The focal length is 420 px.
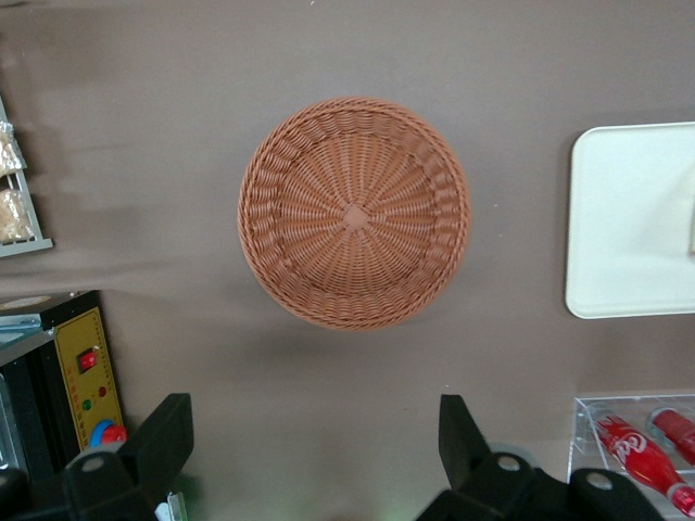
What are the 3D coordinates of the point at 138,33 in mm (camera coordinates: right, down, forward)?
(-274, -301, 540)

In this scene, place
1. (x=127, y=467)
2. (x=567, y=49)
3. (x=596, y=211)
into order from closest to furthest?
(x=127, y=467)
(x=567, y=49)
(x=596, y=211)

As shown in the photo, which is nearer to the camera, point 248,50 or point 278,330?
point 248,50

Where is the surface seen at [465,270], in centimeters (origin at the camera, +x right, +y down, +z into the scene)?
(16.3, 0.7, 59.8)

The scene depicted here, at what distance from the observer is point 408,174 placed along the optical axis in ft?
1.837

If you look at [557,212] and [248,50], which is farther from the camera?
[557,212]

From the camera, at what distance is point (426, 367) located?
627 mm

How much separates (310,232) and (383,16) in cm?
29.3

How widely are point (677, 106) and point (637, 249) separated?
0.629 feet

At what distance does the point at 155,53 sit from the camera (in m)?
0.545

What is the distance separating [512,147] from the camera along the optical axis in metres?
0.565

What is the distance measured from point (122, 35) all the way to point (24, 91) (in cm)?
15.2

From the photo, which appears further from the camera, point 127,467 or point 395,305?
point 395,305

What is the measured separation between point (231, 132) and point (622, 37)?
20.56 inches

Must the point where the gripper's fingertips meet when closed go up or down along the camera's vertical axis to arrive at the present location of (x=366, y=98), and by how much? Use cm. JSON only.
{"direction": "up", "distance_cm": 25.4}

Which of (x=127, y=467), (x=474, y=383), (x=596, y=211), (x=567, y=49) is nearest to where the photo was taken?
(x=127, y=467)

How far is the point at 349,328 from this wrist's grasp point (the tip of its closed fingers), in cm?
39.3

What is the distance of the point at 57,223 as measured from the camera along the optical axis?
58.8cm

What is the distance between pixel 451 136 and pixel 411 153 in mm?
63

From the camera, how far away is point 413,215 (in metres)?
0.570

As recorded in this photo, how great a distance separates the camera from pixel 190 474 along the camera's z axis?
665 mm

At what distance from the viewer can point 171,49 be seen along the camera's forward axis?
0.544 meters

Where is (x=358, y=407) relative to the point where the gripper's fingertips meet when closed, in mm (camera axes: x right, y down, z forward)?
(25, 163, 477)

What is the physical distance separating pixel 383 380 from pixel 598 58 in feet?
1.728

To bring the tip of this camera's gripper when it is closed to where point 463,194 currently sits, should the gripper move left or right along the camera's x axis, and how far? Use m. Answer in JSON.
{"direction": "right", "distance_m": 0.152}

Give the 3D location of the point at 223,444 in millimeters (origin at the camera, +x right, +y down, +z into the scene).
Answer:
(-199, 278, 654)

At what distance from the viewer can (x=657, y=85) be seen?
1.803 feet
